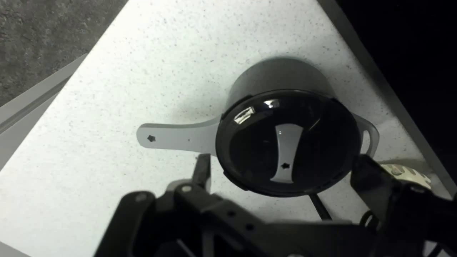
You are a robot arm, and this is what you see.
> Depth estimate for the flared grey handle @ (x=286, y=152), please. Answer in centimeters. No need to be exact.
20
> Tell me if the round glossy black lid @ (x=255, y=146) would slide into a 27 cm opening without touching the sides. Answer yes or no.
yes
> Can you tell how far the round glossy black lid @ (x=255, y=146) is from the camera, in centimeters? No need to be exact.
20
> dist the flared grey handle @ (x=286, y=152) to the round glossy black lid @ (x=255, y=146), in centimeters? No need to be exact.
2
